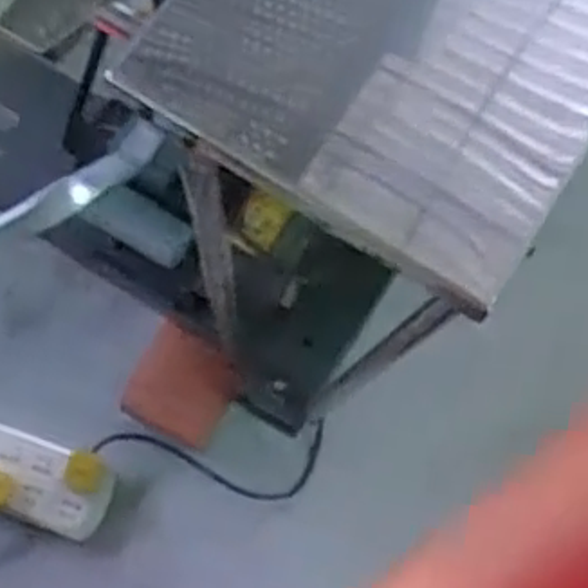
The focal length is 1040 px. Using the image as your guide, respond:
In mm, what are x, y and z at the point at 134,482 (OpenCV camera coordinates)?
(-192, 227, 1241)

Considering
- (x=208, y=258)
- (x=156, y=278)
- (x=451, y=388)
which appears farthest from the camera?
(x=451, y=388)

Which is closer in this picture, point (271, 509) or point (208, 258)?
point (208, 258)

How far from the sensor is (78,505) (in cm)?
123.0

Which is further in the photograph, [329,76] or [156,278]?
[329,76]

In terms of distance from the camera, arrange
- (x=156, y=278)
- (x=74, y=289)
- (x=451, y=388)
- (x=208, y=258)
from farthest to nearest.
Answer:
(x=74, y=289)
(x=451, y=388)
(x=156, y=278)
(x=208, y=258)

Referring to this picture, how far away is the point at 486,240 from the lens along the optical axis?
4.089 ft

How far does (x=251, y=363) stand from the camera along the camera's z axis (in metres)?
1.151

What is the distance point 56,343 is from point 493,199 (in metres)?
0.586

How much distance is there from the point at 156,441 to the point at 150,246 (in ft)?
1.153

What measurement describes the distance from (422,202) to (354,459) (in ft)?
1.035

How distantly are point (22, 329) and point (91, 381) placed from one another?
0.380ft

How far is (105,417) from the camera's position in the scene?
140.4 centimetres

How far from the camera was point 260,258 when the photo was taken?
1.034 metres

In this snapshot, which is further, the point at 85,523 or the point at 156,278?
the point at 85,523

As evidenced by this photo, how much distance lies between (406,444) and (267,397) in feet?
0.682

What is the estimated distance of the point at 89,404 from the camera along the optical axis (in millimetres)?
1392

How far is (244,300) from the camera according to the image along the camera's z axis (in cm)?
109.4

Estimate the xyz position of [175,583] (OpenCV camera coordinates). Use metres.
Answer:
(-0.140, 0.343, 1.224)

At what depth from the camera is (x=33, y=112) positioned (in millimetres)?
1170

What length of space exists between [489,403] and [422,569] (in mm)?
903

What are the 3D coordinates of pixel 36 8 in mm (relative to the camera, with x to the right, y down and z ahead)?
(-317, -352, 1273)

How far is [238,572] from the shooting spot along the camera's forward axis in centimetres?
124.8
